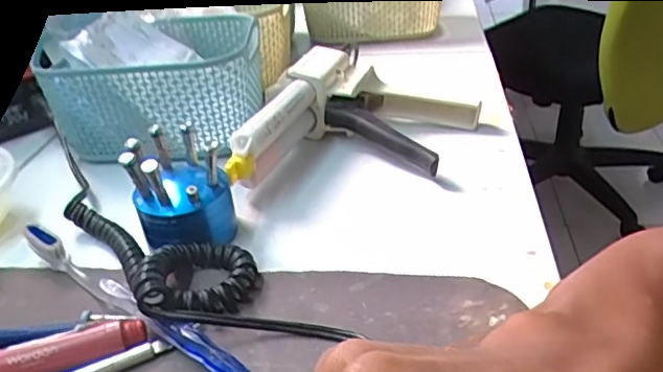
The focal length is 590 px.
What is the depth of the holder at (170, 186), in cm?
36.5
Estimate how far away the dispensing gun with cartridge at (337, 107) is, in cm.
43.3
